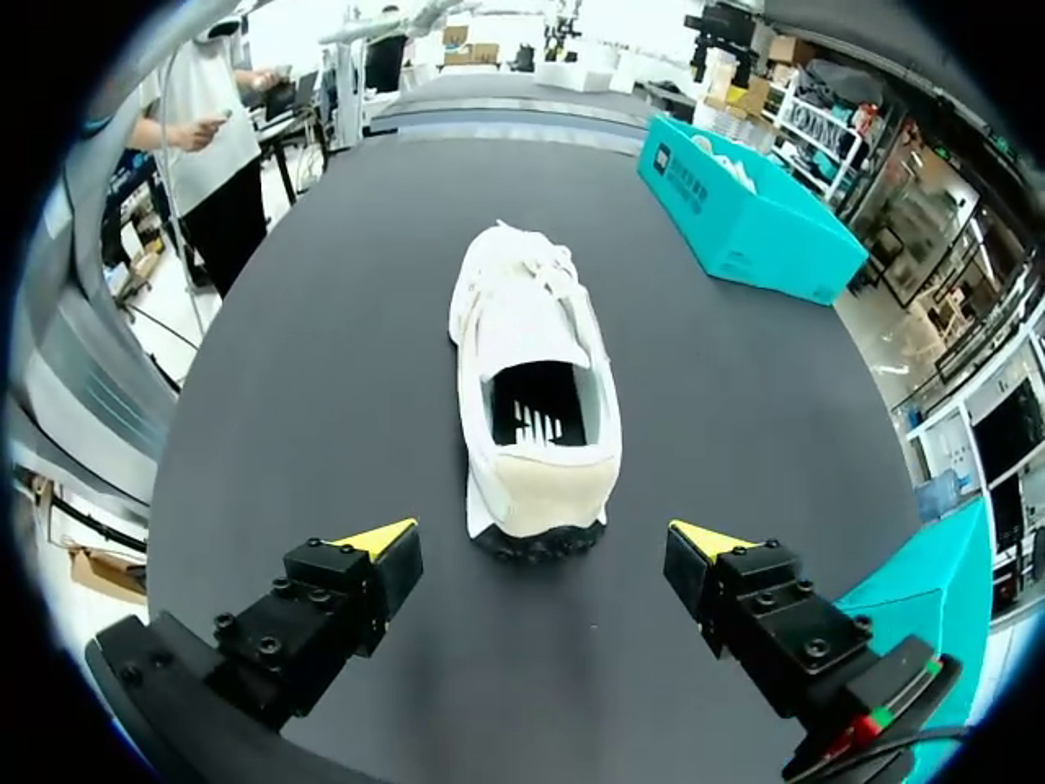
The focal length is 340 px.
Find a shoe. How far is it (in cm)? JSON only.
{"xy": [534, 379], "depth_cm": 23.7}
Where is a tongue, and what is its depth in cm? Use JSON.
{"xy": [524, 327], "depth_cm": 19.5}
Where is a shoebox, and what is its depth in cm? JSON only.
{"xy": [774, 237], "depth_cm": 33.6}
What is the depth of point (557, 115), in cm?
84.6
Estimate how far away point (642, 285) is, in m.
0.372
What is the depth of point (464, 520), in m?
0.222
